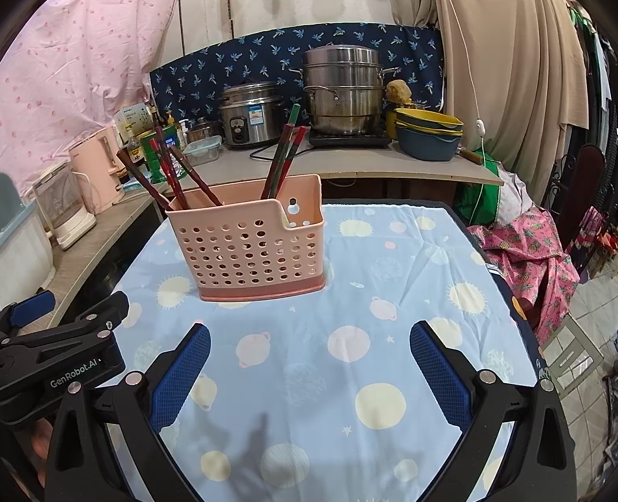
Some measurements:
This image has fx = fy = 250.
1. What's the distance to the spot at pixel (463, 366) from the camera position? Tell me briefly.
The spot at pixel (463, 366) lies at roughly 2.5 in from the camera.
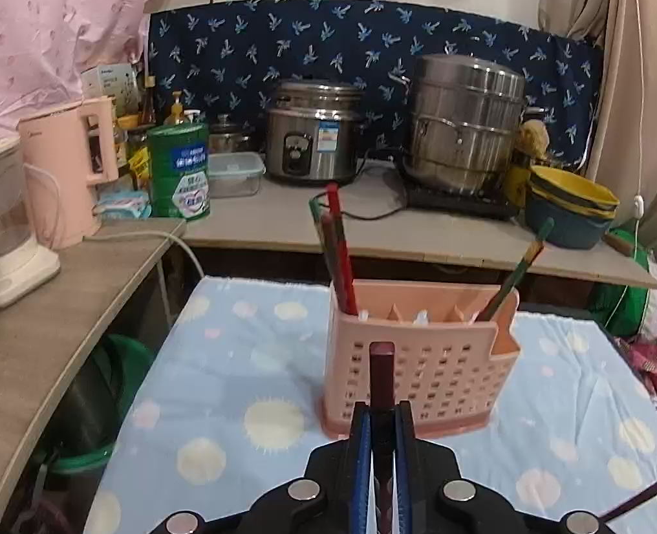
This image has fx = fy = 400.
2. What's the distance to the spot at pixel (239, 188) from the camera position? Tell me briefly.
The spot at pixel (239, 188) lies at roughly 34.8 in from the camera.
